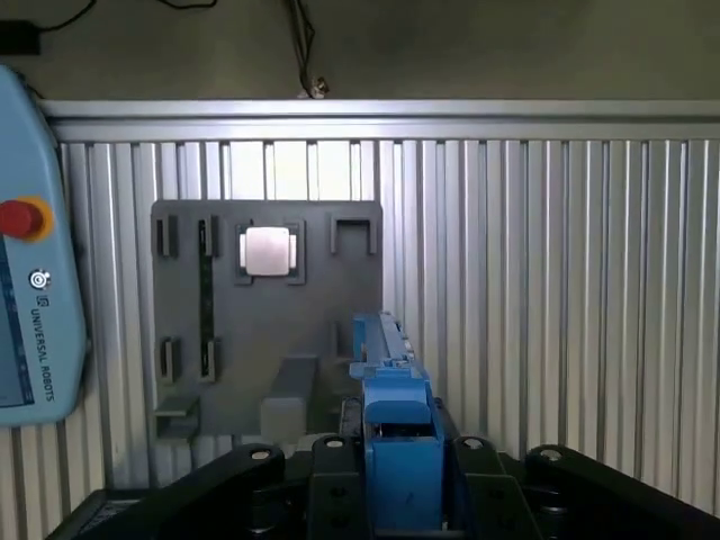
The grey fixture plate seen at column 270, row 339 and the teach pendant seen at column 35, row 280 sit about 197 mm from each other.
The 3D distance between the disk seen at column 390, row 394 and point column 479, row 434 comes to 345 mm.
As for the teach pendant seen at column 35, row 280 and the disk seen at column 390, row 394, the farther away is the teach pendant.
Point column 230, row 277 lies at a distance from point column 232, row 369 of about 85 mm.
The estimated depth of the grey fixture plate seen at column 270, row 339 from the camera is 406 mm.
